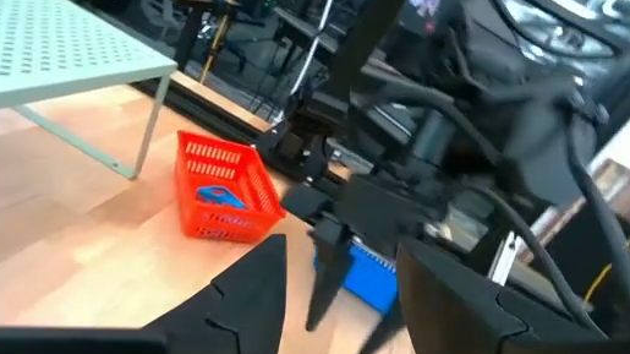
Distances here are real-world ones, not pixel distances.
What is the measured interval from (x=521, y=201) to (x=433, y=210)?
0.188ft

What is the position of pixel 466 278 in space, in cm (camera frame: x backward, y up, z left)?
(-7.9, -2.0, -3.0)

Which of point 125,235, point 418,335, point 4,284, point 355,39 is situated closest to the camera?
point 418,335

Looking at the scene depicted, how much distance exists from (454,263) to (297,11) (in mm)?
1566

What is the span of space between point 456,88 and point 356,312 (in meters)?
0.304

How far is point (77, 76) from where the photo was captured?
308 millimetres

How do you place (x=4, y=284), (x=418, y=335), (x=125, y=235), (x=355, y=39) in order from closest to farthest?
(x=418, y=335)
(x=4, y=284)
(x=125, y=235)
(x=355, y=39)

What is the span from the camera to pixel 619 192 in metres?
2.708

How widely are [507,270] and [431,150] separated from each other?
0.406m

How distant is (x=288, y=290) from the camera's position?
46.4 centimetres

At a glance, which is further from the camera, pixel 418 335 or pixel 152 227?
pixel 152 227

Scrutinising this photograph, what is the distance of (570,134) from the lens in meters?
0.265

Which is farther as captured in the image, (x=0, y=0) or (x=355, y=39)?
(x=355, y=39)

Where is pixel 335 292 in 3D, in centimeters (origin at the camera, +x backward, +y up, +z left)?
(-33.9, -9.9, -1.8)

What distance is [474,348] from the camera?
2.65 inches

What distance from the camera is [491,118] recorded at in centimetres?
27.9

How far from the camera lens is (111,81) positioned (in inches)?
13.72

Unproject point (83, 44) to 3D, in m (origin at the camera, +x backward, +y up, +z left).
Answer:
(-0.368, 0.125, 0.220)

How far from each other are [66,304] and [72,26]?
27.1 cm

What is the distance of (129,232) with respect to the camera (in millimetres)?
421

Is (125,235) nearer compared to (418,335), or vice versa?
(418,335)

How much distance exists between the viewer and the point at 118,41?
412mm

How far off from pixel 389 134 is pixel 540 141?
77.9 cm
